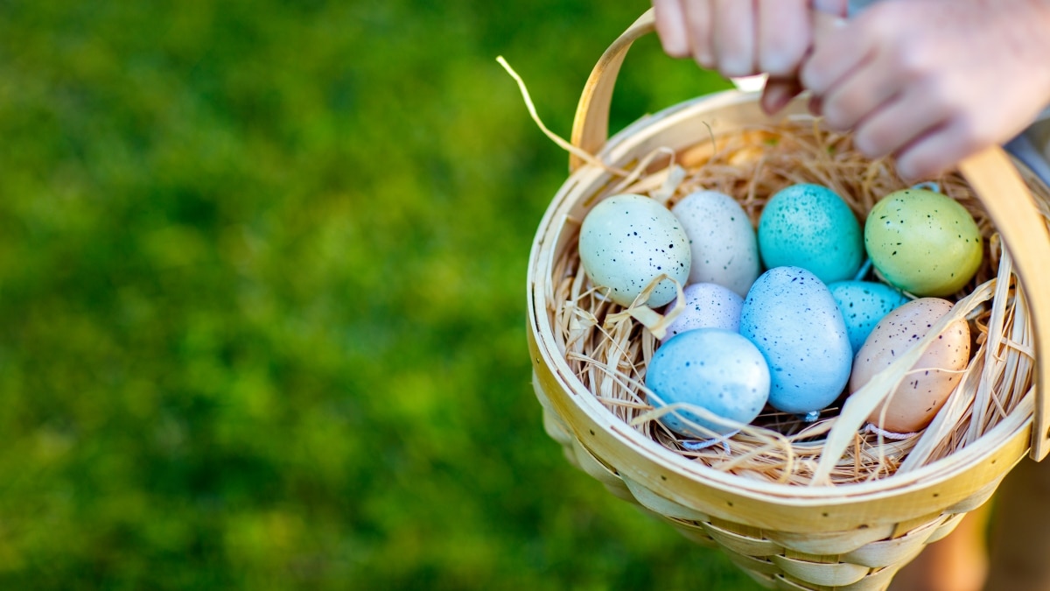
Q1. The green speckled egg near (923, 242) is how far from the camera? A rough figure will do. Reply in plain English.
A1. Close to 579 mm.

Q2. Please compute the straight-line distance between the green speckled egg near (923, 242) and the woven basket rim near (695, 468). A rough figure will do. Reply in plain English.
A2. Somewhere around 156 mm.

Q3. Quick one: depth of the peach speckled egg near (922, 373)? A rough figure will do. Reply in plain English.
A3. 548 mm or so.

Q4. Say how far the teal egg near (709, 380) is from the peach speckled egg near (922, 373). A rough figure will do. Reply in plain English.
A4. My estimate is 85 mm.

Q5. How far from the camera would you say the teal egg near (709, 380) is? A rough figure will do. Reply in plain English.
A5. Approximately 545 mm.

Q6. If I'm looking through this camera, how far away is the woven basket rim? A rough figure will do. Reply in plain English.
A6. 500 mm or so.

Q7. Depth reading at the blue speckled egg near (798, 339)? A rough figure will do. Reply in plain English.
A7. 563 mm or so.

